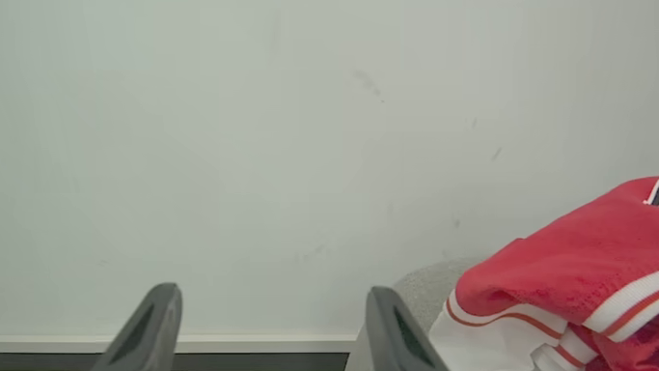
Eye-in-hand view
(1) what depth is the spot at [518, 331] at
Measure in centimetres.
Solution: 24.7
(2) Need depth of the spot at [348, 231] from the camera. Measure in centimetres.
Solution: 62.1
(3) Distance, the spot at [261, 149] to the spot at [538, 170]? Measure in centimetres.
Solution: 33.3
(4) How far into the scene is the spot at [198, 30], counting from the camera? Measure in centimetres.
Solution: 52.4
